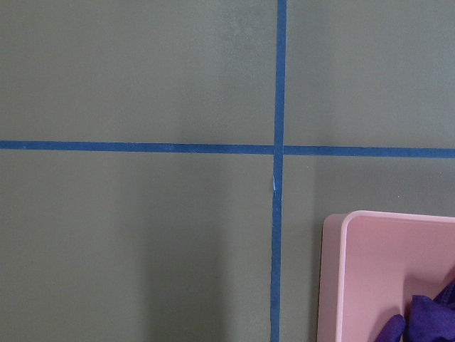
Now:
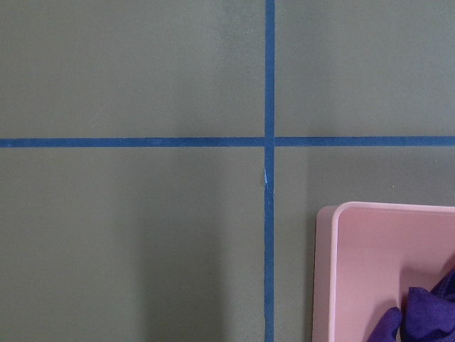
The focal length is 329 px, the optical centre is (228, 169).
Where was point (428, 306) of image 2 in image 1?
[431, 314]
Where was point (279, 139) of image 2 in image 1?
[288, 147]
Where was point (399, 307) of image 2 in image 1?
[402, 314]
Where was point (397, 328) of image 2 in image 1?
[401, 335]
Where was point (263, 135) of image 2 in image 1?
[272, 143]
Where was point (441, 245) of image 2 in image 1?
[445, 255]
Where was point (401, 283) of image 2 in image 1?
[404, 291]
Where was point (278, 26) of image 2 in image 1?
[289, 38]
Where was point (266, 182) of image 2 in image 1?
[275, 189]
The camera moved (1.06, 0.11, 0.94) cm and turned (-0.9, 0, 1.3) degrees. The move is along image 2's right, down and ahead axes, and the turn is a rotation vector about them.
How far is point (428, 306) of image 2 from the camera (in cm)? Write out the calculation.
Same point in image 1: (431, 314)
Lens distortion: small
Without the rotation = (431, 314) rotated by (0.9, 0, -1.3) degrees = (433, 303)
Disparity in x = 433 - 428 = 5 px, too small to triangulate
Estimated depth ≈ 29.6 cm
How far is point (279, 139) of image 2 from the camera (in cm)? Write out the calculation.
Same point in image 1: (288, 147)
Lens distortion: small
Without the rotation = (288, 147) rotated by (0.9, 0, -1.3) degrees = (287, 140)
Disparity in x = 287 - 279 = 8 px, too small to triangulate
Estimated depth ≈ 34.9 cm
